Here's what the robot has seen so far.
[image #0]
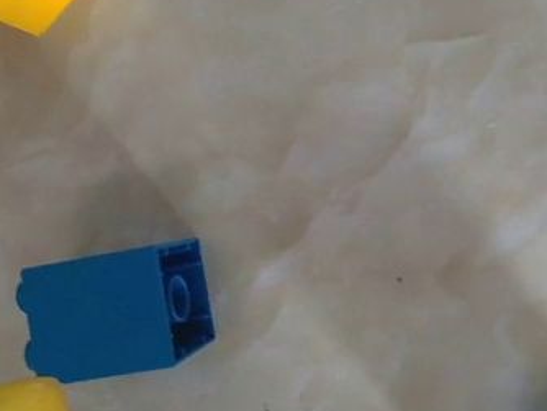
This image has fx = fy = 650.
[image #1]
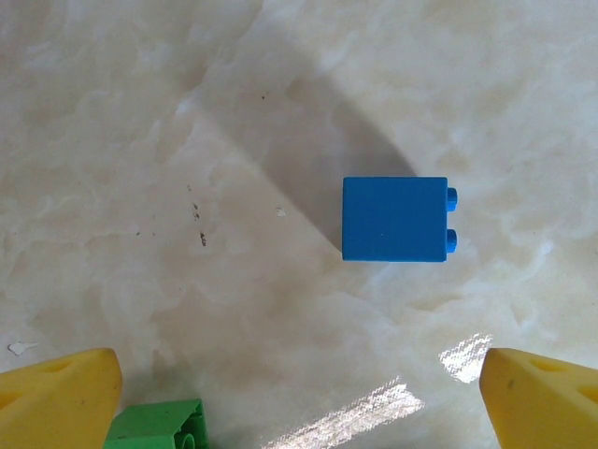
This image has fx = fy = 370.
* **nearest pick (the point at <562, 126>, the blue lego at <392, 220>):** The blue lego at <392, 220>
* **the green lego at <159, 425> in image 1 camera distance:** 15.7 centimetres
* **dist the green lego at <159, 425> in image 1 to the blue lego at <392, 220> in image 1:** 13.1 centimetres
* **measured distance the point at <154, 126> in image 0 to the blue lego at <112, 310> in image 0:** 6.0 centimetres
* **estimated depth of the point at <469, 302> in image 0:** 18.4 centimetres
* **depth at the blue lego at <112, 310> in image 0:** 17.6 centimetres
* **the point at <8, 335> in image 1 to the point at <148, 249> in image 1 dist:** 9.0 centimetres
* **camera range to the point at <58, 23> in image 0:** 21.4 centimetres
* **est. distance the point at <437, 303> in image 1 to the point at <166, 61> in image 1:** 17.3 centimetres
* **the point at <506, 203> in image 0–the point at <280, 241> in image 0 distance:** 6.8 centimetres
